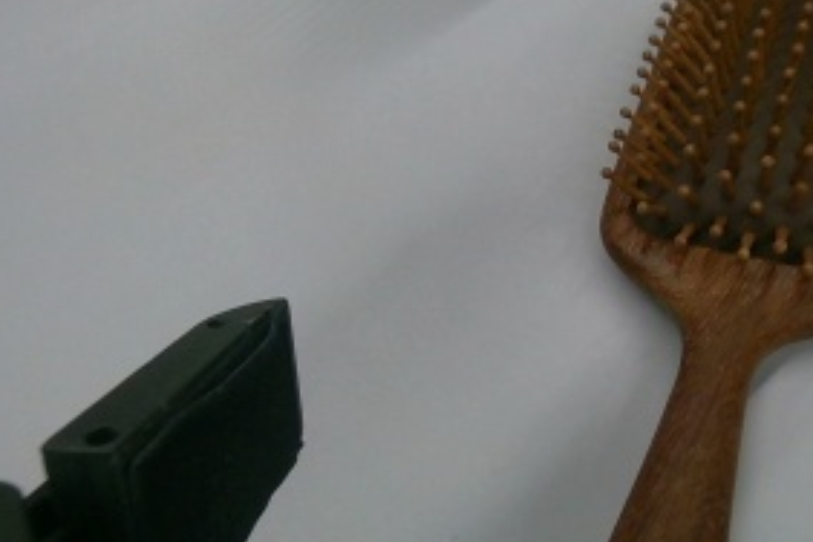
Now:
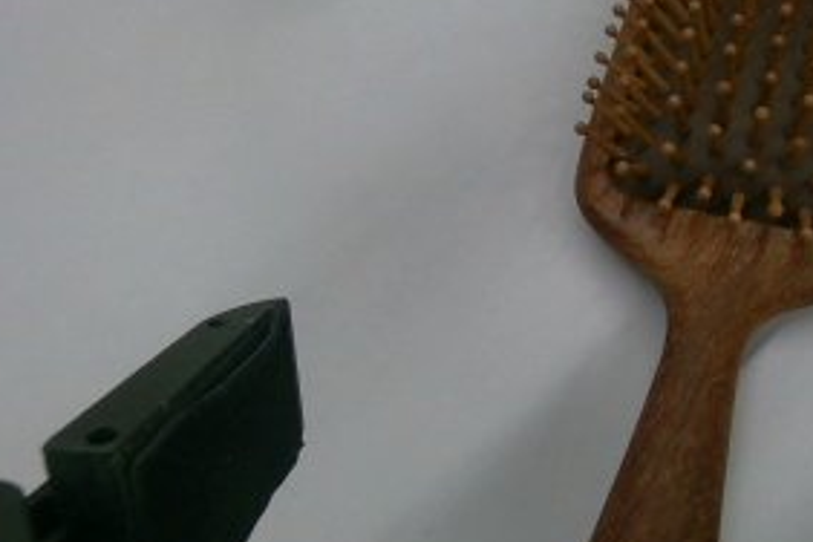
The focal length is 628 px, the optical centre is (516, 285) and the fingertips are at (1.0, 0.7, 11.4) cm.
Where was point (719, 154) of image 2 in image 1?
[730, 198]
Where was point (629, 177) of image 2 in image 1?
[649, 217]
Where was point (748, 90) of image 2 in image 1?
[756, 142]
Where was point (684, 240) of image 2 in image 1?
[698, 275]
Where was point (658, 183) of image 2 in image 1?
[675, 222]
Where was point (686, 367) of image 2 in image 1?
[699, 388]
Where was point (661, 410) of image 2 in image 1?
[675, 427]
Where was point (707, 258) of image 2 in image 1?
[719, 291]
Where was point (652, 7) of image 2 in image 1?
[672, 70]
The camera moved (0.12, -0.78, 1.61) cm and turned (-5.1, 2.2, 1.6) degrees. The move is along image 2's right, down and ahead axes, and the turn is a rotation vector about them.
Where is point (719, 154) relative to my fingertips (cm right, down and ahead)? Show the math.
Same point in image 1: (730, 198)
Lens distortion: small
Without the rotation = (730, 198) rotated by (5.1, -2.2, -1.6) degrees = (703, 136)
Disparity in y = 136 - 154 = -18 px
Pixels from centre = 136 - 285 = -149 px
Depth = (focal length * move down - pixels from centre * move ahead) / disparity = (628 * (-0.78) - (-149) * 1.61) / (-18) = (-489.84 - (-239.89)) / (-18) = -249.95 / (-18) = 13.9 cm
Right of the camera = (x - centre x) * depth / focal length = (719 - 516) * 13.9 / 628 = 4.5 cm
Down from the camera = (y - centre y) * depth / focal length = (154 - 285) * 13.9 / 628 = -2.9 cm
From the fingertips = (right, down, depth) - fingertips = (4.5, -2.9, 13.9) - (1.0, 0.7, 11.4) = (3.5, -3.6, 2.5) cm
Would the fingertips close on that exact spot? no
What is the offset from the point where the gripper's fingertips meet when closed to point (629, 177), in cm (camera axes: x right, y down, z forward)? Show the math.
Same point in image 1: (649, 217)
Lens distortion: small
Without the rotation = (649, 217) rotated by (5.1, -2.2, -1.6) degrees = (623, 157)
Disparity in y = 157 - 177 = -20 px
Pixels from centre = 157 - 285 = -128 px
Depth = (focal length * move down - pixels from centre * move ahead) / disparity = (628 * (-0.78) - (-128) * 1.61) / (-20) = (-489.84 - (-206.08)) / (-20) = -283.76 / (-20) = 14.2 cm
Right of the camera = (x - centre x) * depth / focal length = (629 - 516) * 14.2 / 628 = 2.6 cm
Down from the camera = (y - centre y) * depth / focal length = (177 - 285) * 14.2 / 628 = -2.4 cm
From the fingertips = (right, down, depth) - fingertips = (2.6, -2.4, 14.2) - (1.0, 0.7, 11.4) = (1.6, -3.1, 2.8) cm
Would the fingertips close on that exact spot? no
